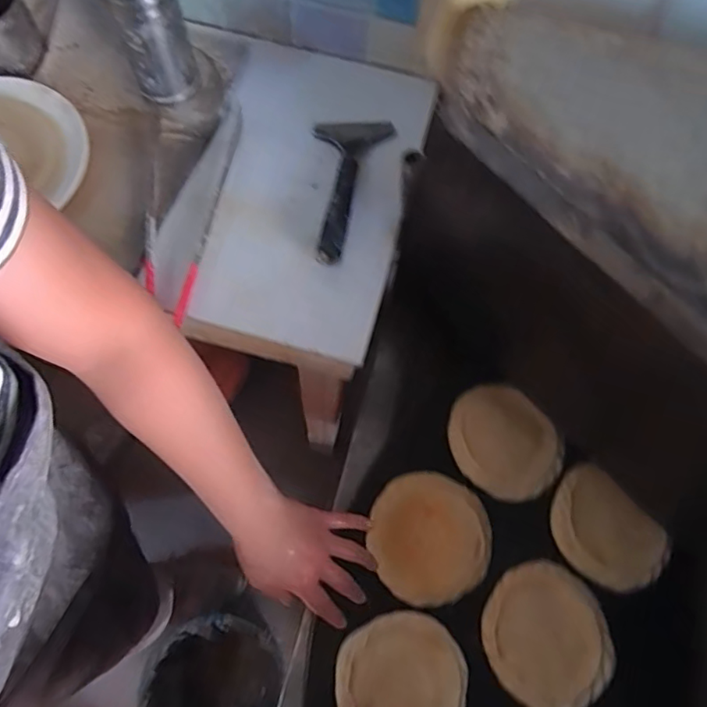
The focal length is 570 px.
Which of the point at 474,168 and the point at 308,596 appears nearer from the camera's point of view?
the point at 474,168

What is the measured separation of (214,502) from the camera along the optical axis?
0.47m

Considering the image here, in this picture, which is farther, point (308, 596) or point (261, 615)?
point (261, 615)

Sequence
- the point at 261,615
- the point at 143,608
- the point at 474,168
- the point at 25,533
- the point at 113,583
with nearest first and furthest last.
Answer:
the point at 25,533 → the point at 474,168 → the point at 113,583 → the point at 143,608 → the point at 261,615

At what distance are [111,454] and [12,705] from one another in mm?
772

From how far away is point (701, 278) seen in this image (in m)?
0.40

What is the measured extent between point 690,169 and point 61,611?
2.258ft

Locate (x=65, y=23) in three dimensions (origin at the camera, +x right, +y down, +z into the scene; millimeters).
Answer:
(-381, -438, 716)

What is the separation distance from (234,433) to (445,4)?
0.42 metres

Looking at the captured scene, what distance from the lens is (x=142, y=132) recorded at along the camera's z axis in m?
0.69

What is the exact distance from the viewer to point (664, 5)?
23.33 inches

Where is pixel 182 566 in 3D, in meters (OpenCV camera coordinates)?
(-0.369, 0.455, 1.234)

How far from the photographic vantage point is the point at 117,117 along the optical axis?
692 mm

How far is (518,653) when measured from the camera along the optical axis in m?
0.60

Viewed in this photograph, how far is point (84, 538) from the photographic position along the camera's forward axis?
61.8cm

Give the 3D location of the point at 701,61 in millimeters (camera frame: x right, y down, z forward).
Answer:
(294, -248, 475)

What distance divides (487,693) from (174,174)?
29.26 inches

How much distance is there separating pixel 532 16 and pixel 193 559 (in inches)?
45.98

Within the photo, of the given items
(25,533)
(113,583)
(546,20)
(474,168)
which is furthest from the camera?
(113,583)

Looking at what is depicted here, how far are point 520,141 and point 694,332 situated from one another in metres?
0.19

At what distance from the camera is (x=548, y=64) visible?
18.67 inches

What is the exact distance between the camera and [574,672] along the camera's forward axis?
0.60m

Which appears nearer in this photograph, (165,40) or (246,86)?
(165,40)
